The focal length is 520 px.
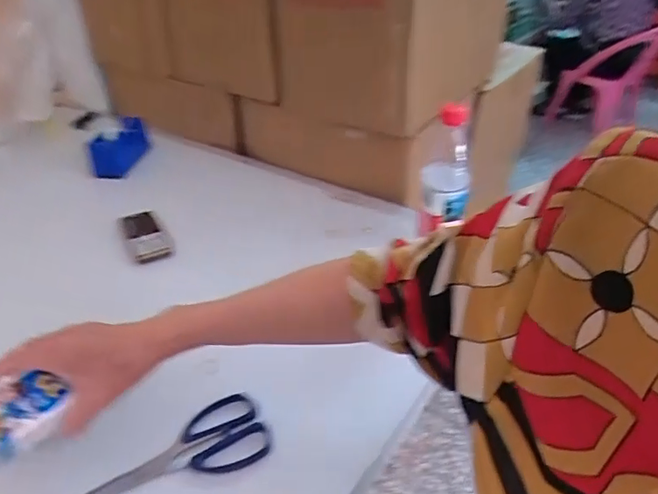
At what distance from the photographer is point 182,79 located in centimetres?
118.7

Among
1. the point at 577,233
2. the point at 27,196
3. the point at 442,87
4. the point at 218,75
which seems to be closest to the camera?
the point at 577,233

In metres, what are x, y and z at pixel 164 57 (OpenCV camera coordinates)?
(-0.351, -0.406, 1.114)

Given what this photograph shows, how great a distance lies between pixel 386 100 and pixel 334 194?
0.23 metres

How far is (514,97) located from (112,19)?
3.248 ft

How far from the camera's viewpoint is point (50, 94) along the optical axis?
4.419 ft

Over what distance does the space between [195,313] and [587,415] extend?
0.33 metres

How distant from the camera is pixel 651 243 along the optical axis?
0.19m

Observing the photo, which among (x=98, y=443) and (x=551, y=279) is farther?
(x=98, y=443)

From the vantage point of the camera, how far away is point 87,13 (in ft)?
3.51

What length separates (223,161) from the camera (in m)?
1.11

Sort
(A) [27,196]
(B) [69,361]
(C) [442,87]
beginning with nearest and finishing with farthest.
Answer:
(B) [69,361] < (A) [27,196] < (C) [442,87]

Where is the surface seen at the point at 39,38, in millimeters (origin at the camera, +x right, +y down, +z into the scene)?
(-661, -475, 1190)

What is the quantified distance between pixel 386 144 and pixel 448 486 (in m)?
0.82

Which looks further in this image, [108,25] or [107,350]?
[108,25]

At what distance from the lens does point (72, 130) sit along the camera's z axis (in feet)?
4.21

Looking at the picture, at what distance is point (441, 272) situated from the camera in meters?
0.32

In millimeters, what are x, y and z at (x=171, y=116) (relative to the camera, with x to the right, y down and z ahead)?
(-406, -334, 1336)

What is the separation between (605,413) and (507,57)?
135.0 centimetres

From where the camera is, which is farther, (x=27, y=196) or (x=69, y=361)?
(x=27, y=196)

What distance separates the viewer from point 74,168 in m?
1.06

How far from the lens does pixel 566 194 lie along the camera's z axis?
21.4 cm
